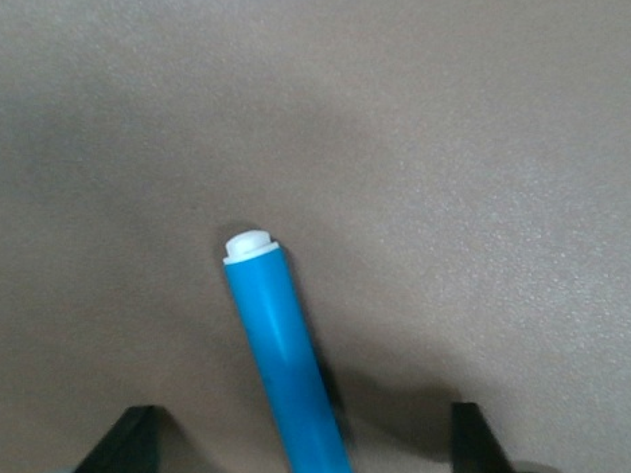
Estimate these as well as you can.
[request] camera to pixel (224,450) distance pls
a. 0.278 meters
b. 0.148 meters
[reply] b.
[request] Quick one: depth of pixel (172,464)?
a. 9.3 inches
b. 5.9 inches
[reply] b.
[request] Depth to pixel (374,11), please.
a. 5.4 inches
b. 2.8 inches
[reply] a.
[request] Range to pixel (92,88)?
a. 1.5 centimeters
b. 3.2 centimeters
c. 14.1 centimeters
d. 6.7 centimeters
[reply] c.
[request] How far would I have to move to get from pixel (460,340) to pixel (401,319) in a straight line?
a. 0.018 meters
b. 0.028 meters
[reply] a.
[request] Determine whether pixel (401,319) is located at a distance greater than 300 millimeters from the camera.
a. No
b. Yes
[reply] a.
